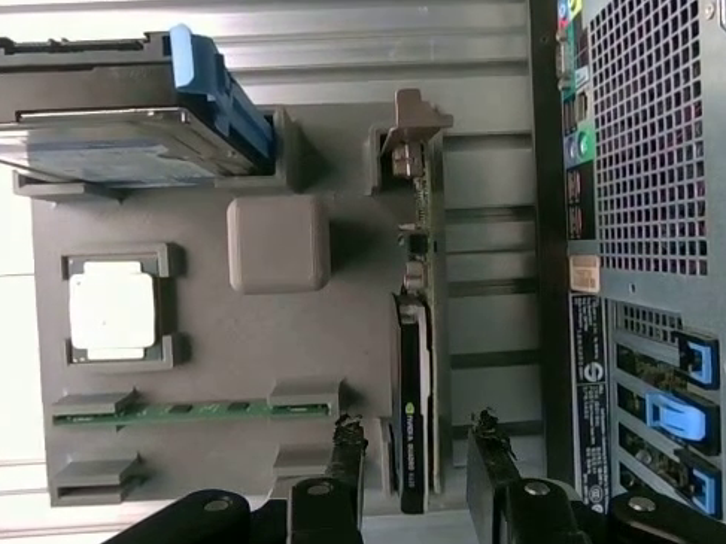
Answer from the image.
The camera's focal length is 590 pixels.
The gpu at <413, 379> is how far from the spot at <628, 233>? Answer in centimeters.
10.6
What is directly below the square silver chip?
A thin green circuit board stick.
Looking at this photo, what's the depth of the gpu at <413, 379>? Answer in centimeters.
24.0
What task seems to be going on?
Handling computer parts, perhaps picking up the graphics card.
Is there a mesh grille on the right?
Yes, there is.
